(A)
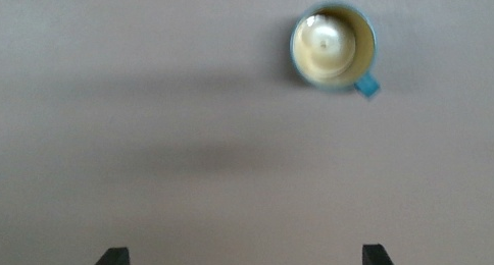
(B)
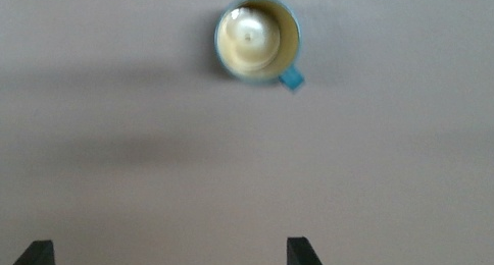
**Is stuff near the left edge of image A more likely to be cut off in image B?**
yes

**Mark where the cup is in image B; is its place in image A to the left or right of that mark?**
right

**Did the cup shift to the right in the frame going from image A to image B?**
no

